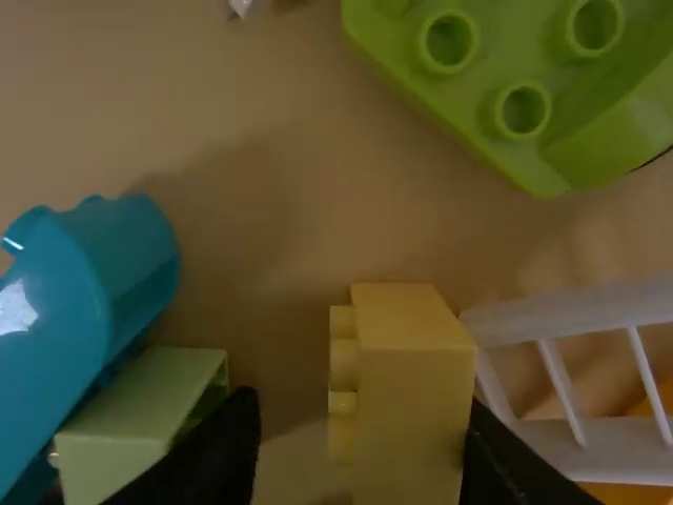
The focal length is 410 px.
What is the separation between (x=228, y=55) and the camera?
0.085m

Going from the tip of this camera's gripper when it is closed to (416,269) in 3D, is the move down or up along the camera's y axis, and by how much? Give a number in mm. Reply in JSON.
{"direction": "up", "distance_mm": 31}

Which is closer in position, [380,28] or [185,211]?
[380,28]

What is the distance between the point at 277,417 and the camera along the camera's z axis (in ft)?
0.350

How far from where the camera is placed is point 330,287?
0.323 ft

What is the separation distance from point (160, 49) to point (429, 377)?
0.082 metres

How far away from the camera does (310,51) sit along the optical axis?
8.4cm

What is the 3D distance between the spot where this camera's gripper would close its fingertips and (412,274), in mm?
34

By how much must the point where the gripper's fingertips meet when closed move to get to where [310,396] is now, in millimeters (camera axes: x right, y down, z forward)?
(-9, 2, 11)

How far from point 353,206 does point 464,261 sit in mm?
30

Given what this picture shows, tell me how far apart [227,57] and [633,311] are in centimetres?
9.2

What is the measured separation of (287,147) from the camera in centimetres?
8.9

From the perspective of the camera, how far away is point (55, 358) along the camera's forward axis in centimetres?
6.5

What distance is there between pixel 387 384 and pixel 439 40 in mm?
58

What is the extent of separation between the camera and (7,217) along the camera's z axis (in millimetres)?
92

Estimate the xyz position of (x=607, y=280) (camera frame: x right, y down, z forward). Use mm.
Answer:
(66, 6, 102)

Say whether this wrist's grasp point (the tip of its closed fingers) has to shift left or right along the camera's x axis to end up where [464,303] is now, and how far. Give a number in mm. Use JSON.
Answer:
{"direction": "right", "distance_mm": 29}

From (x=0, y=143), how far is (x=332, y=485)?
0.378 ft

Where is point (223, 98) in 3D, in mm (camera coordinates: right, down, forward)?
(-26, -33, 87)

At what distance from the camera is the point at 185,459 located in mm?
61

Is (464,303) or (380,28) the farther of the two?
(464,303)

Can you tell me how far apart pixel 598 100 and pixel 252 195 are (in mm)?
68

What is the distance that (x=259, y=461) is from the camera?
11.0 cm

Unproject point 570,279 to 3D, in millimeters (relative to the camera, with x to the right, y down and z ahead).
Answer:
(56, 6, 102)

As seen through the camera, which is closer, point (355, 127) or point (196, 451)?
point (196, 451)
